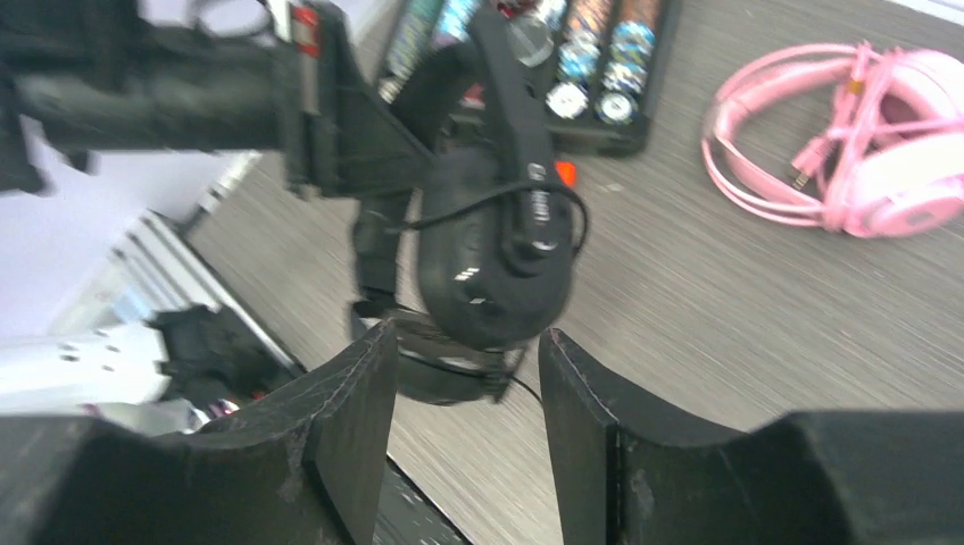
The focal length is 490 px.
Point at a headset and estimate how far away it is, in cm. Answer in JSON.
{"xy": [500, 249], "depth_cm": 18.8}
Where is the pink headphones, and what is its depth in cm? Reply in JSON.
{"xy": [891, 192], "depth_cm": 38.4}
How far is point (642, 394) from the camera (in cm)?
9.1
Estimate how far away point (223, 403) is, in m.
0.518
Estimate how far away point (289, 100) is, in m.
0.242
